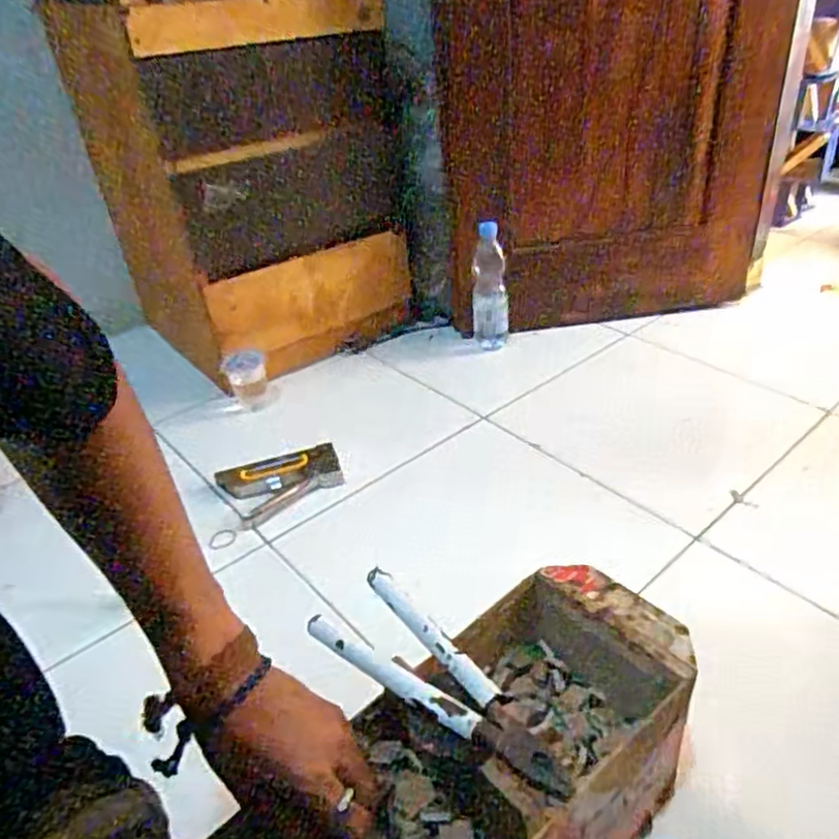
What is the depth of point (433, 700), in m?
0.454
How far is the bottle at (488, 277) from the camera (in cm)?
124.9
